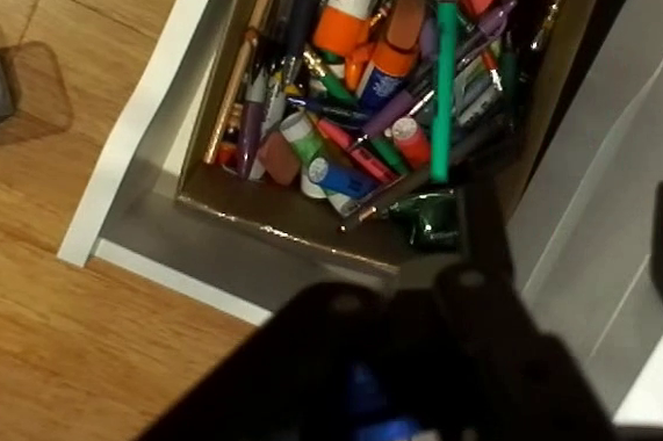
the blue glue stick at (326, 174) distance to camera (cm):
53.9
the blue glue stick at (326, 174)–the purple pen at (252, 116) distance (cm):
6.0
